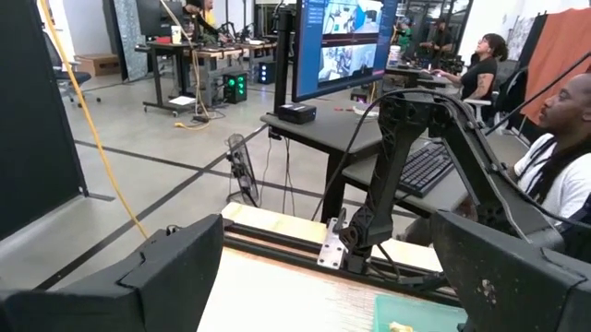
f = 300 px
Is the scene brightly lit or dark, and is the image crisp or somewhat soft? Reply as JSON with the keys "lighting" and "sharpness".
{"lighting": "bright", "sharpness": "somewhat soft"}
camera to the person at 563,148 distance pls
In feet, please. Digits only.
3.4
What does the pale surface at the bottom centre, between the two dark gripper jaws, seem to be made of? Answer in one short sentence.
It seems to be made of light-coloured wood.
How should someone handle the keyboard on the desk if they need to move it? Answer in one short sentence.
Lift it with both hands by its edges, avoiding pressing the keys.
